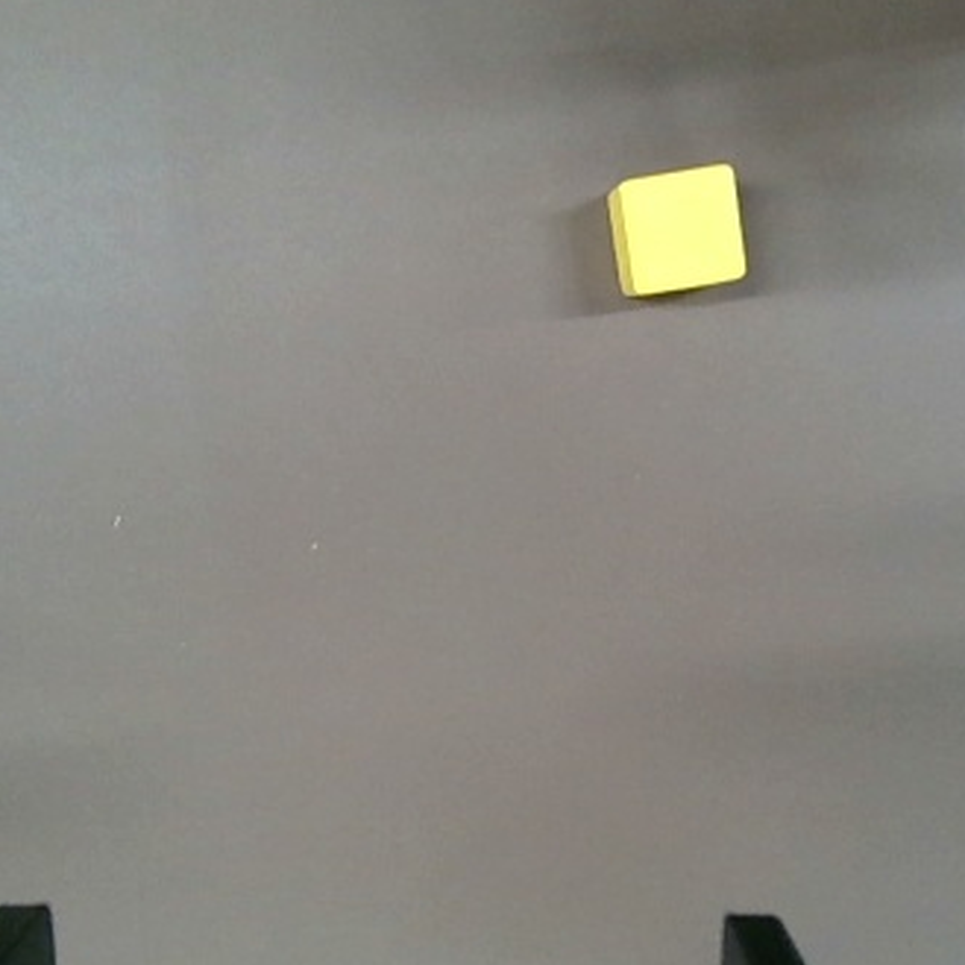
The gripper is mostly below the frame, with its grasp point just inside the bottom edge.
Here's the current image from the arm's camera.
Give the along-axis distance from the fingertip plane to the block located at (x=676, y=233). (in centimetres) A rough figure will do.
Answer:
About 35 cm, forward only.
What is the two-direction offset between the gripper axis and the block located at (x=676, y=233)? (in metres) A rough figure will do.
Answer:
It's 0.10 m to the right and 0.15 m up in the gripper's frame.
